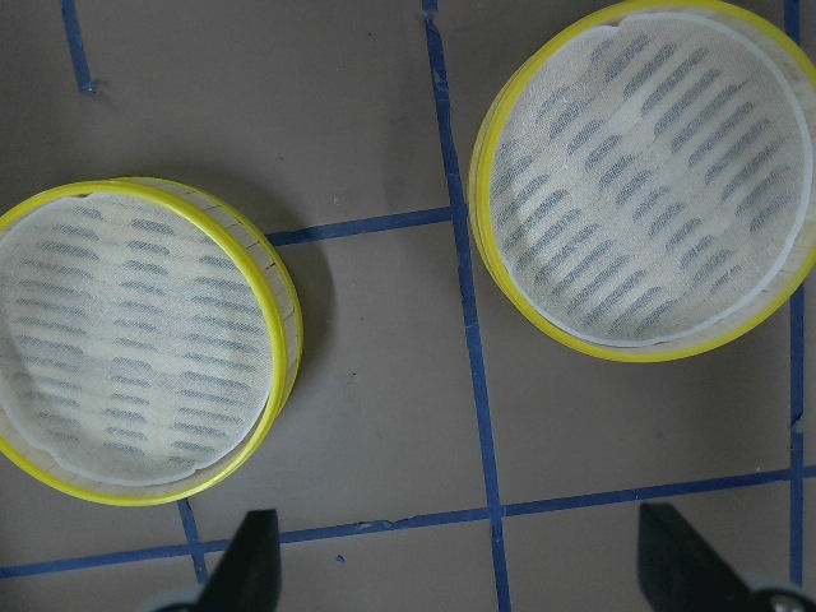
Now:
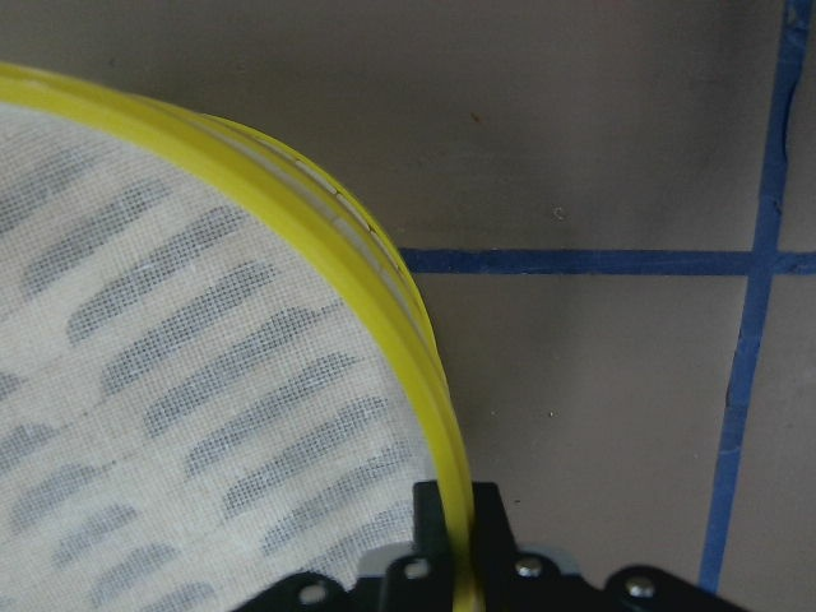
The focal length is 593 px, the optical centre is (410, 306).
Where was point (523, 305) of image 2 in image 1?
[330, 256]
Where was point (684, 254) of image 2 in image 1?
[413, 213]
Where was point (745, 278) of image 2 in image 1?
[451, 222]
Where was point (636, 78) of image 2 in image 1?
[361, 123]
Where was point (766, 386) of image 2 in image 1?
[483, 282]
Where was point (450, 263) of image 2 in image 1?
[285, 238]
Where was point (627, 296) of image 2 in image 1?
[387, 242]
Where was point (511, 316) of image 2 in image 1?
[325, 263]
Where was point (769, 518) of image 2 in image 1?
[509, 363]
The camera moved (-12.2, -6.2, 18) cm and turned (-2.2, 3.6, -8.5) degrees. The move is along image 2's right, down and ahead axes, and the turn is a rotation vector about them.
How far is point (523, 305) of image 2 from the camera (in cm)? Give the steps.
Same point in image 1: (330, 256)
Lens distortion: small
Corrected for the turn = (330, 256) rotated by (2.2, -3.6, 8.5) degrees = (302, 218)
Disparity in x = 302 - 523 = -221 px
Pixels from centre = 302 - 410 = -108 px
Depth = (focal length × move right - pixels from centre × move ahead) / disparity = (593 × (-12.2) - (-108) × 18) / (-221) = (-7234.6 - (-1944)) / (-221) = -5290.6 / (-221) = 23.9 cm
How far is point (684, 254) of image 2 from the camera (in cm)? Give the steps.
Same point in image 1: (413, 213)
Lens distortion: small
Corrected for the turn = (413, 213) rotated by (2.2, -3.6, 8.5) degrees = (391, 188)
Disparity in x = 391 - 684 = -293 px
Pixels from centre = 391 - 410 = -19 px
Depth = (focal length × move right - pixels from centre × move ahead) / disparity = (593 × (-12.2) - (-19) × 18) / (-293) = (-7234.6 - (-342)) / (-293) = -6892.6 / (-293) = 23.5 cm
